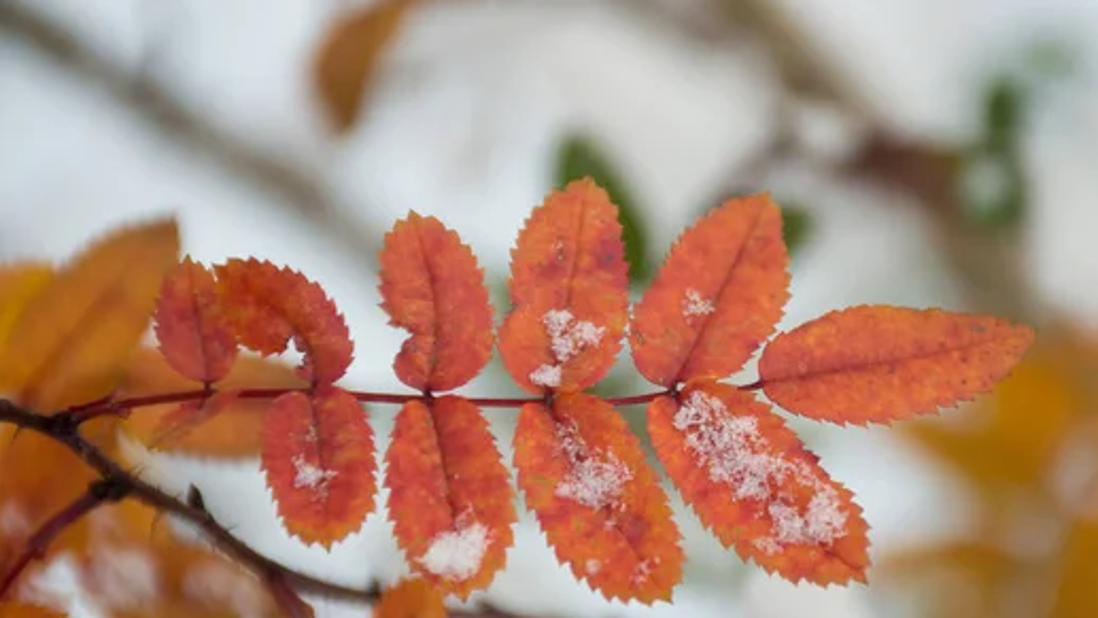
How far apart, point to point, are the blurred yellow leaf at pixel <353, 58> and the green leaf at pixel <619, 190>?
1) 32 mm
2) 134 mm
3) 66 mm
4) 16 mm
Answer: 3)
Which one is more in the foreground, the blurred yellow leaf at pixel <353, 58> or the green leaf at pixel <619, 190>?
1) the blurred yellow leaf
2) the green leaf
Answer: 2)
Which one's further back, point <1096, 582> or point <748, 241>?
1) point <1096, 582>
2) point <748, 241>
Answer: 1)
please estimate depth for point <1054, 153>
1) 358 mm
2) 213 mm
Answer: 2)
What depth does the camera see point <1016, 568> at?
1) 236 mm
2) 378 mm
Answer: 1)
Straight-line distance, point <748, 241> to point <1096, 582>?
1) 305 mm
2) 148 mm
Answer: 2)
